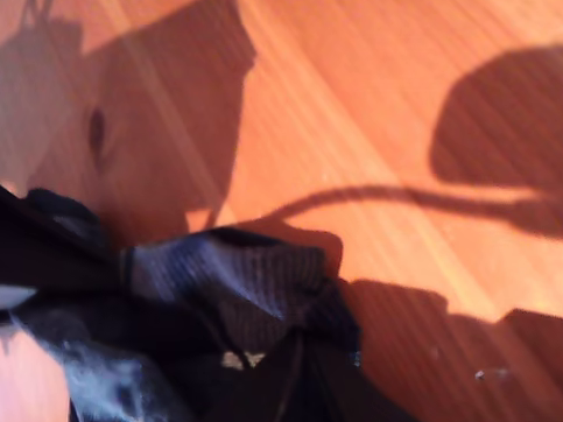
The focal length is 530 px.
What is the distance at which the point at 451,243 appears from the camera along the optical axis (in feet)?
0.387

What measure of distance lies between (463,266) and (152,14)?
0.148 metres

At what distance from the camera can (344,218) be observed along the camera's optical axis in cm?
13.7

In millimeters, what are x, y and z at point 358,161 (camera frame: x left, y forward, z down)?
(-20, 136, -13)

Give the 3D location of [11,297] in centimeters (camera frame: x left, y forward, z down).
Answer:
(7.8, 15.5, 2.5)

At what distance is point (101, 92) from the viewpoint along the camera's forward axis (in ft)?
0.710

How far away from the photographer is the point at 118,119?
207mm

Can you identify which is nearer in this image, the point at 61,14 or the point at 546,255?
the point at 546,255

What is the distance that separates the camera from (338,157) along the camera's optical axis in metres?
0.140

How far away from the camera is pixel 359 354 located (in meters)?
0.129

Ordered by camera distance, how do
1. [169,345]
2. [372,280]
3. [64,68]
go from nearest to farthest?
1. [372,280]
2. [169,345]
3. [64,68]

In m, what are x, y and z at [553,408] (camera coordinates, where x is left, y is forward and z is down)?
(-0.053, 0.102, 0.039)

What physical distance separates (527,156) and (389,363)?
56 millimetres

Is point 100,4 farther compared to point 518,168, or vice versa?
point 100,4

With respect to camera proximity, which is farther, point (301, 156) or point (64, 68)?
point (64, 68)

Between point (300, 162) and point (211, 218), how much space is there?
0.124 feet

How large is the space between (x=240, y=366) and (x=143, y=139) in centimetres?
9.6

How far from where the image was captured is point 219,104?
0.171 m

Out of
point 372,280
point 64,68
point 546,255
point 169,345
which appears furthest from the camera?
point 64,68

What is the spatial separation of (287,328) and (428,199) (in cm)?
4.6

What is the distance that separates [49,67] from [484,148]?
0.205m

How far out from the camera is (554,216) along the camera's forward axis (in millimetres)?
105

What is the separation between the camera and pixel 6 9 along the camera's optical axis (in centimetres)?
28.2
